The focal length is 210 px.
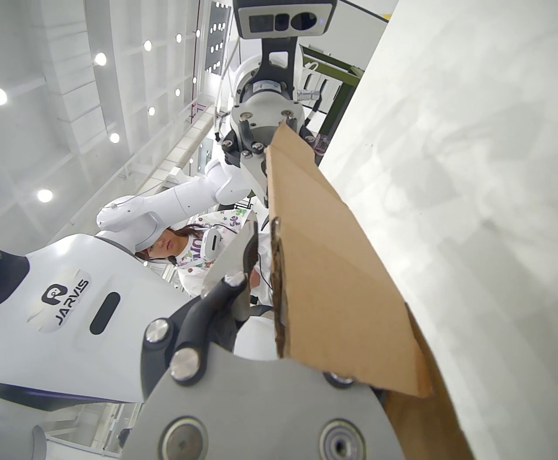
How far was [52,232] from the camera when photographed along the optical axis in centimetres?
362.6

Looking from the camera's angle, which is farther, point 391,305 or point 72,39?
point 72,39

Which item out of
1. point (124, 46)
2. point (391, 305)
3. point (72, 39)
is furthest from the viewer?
point (124, 46)

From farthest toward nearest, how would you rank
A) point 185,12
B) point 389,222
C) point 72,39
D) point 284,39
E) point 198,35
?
point 198,35, point 185,12, point 72,39, point 389,222, point 284,39

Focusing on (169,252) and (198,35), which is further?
(198,35)

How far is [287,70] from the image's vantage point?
21.6 cm

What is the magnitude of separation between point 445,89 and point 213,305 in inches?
13.71

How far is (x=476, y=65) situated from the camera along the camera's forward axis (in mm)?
207

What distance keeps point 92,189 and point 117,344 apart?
539.8cm

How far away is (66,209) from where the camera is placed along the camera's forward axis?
381.0 centimetres

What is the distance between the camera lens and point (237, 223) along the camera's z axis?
105.4cm

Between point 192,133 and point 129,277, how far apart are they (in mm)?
6689

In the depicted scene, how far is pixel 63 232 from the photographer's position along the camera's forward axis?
374.4 centimetres

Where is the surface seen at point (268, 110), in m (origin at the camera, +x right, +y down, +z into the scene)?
(-0.007, -0.100, 0.197)

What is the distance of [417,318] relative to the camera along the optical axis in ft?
0.727

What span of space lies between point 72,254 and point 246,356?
1.274 ft

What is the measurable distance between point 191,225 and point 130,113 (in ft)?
16.696

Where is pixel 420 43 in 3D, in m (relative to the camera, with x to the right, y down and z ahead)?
(0.227, -0.268, 0.303)

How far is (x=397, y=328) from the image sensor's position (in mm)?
79

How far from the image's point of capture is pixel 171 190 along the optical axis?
52.4 centimetres

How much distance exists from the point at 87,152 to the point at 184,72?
3.479m

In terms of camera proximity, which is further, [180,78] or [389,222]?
[180,78]

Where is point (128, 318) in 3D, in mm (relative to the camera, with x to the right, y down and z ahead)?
(-254, 180, 342)
